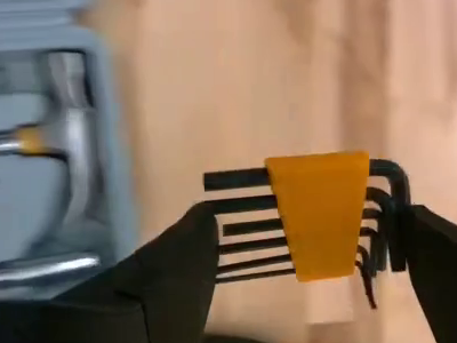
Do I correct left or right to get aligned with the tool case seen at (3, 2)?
Left
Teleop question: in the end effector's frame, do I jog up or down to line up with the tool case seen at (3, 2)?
Up
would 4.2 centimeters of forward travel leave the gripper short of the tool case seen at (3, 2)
Yes
